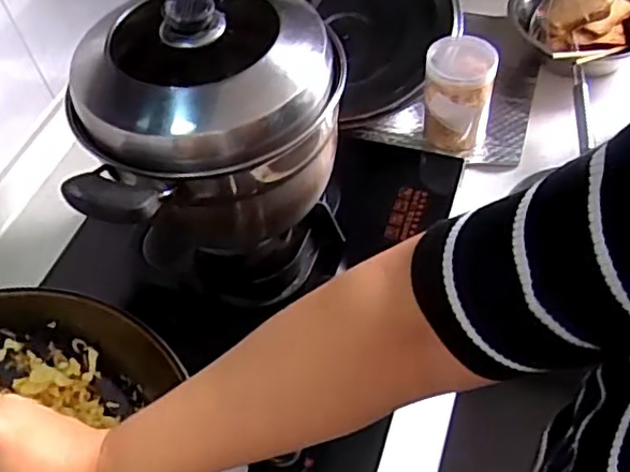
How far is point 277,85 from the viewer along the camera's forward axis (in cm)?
60.8

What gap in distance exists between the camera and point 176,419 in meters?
0.389

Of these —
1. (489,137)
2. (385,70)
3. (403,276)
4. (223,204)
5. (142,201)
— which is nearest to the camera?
(403,276)

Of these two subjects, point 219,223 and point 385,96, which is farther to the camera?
point 385,96

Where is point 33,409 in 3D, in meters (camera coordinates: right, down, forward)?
(-0.172, 0.106, 0.413)

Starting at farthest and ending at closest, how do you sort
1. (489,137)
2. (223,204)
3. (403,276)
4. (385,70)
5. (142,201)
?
(385,70) → (489,137) → (223,204) → (142,201) → (403,276)

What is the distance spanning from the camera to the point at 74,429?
41.7 centimetres

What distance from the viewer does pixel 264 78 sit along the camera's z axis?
0.607 metres

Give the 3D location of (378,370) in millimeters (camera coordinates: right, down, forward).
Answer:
(37, 78, 382)

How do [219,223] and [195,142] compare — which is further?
[219,223]

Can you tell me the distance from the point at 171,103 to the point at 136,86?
37mm

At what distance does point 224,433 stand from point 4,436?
126mm

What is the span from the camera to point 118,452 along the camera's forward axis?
39.4 cm

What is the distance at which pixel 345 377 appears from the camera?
37.9 cm

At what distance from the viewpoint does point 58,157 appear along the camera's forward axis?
3.235 ft

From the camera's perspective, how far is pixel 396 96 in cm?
101.1

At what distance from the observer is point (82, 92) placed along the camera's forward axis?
624mm

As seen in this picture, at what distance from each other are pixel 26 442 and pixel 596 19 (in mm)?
969

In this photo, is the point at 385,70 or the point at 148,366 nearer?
the point at 148,366

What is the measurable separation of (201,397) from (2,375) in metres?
0.330

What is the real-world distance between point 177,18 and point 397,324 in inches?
15.60

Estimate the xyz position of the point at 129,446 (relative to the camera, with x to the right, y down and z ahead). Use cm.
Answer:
(-10.9, 12.4, 39.2)

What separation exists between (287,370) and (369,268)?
0.076 m
